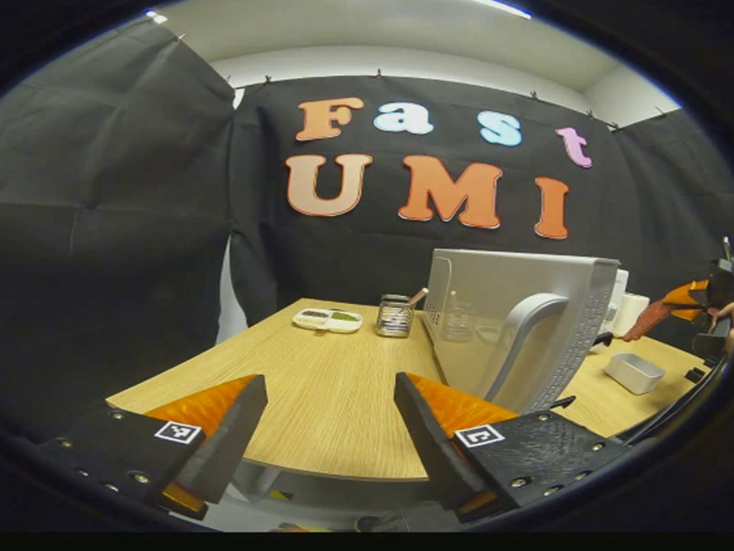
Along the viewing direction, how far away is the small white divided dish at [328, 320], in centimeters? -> 68.7cm, roughly.
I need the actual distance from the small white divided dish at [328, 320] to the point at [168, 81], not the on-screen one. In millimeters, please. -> It's about 1072mm.
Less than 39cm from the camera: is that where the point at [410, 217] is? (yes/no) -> No
